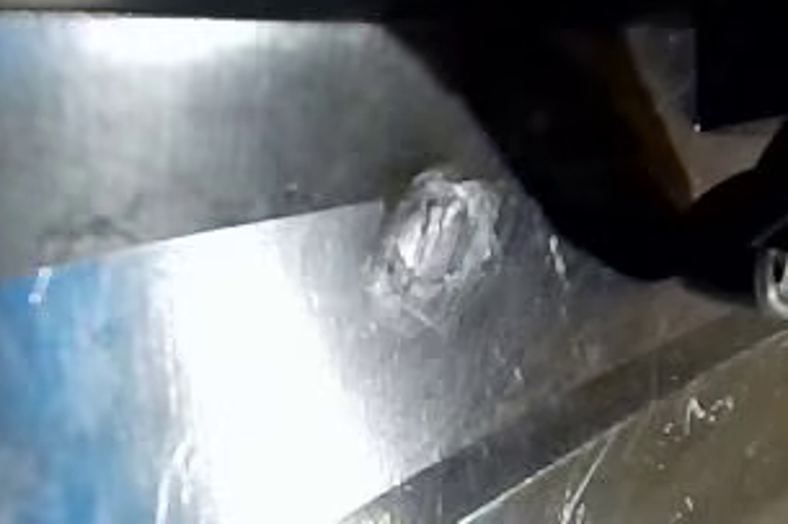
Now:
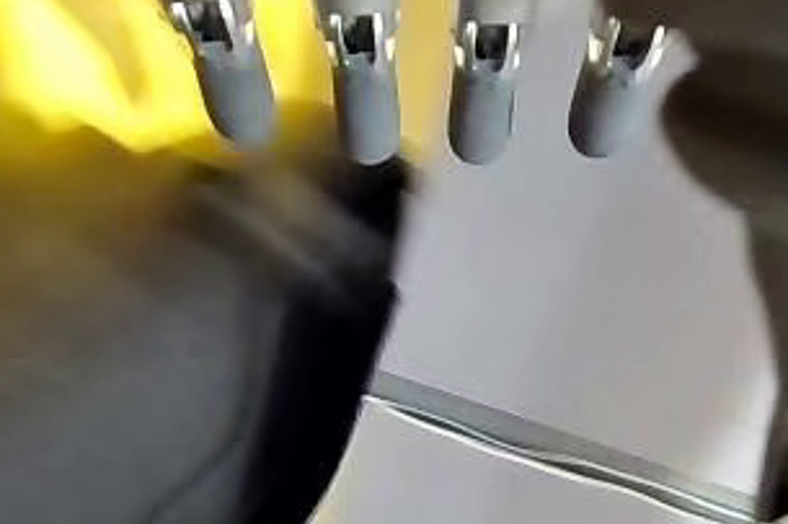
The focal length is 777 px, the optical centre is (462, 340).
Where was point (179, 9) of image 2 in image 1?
moved
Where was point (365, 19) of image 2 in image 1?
moved
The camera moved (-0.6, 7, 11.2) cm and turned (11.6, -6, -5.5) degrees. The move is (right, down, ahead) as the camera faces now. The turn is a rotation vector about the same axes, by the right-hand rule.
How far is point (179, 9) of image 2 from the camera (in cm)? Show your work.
In image 1: it moved, so can't triangulate
Depth by eye ≈ 11.6 cm
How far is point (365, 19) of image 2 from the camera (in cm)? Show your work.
In image 1: it moved, so can't triangulate
Depth by eye ≈ 13.1 cm
